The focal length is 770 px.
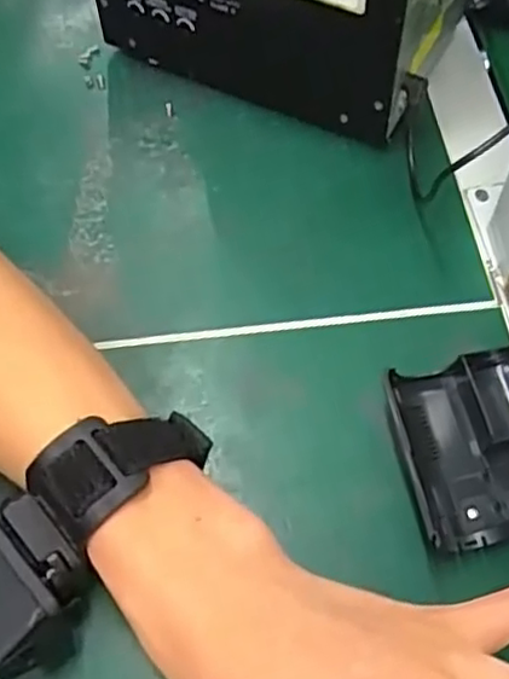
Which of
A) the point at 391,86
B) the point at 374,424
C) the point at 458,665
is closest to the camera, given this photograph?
the point at 458,665

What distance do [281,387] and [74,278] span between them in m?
0.119

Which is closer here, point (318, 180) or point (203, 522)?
point (203, 522)

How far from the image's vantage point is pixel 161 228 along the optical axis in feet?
1.327

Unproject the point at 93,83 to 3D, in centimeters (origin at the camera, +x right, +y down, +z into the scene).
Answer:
(-9.3, -14.8, 45.2)

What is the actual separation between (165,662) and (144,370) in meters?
0.144

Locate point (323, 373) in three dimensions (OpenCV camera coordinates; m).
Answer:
(0.033, 0.016, 0.359)

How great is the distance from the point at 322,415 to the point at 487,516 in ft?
0.277

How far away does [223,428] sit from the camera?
34.7 centimetres

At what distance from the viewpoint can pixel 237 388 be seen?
0.358m

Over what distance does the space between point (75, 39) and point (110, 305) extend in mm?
200

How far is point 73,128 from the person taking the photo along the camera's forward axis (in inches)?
17.31

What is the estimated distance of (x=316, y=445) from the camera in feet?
1.121

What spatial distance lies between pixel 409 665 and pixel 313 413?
138 millimetres

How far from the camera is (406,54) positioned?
1.250ft

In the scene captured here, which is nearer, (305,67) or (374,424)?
(374,424)

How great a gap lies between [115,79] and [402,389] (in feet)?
0.848

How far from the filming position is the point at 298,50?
396 mm

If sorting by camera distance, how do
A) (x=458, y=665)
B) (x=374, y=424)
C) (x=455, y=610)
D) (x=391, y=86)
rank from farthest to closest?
(x=391, y=86) > (x=374, y=424) > (x=455, y=610) > (x=458, y=665)

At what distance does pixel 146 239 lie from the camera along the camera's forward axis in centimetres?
40.1

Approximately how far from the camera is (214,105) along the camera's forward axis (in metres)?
0.443

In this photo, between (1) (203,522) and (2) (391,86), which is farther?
(2) (391,86)

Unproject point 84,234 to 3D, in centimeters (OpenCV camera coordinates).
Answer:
(-8.7, -5.4, 40.0)
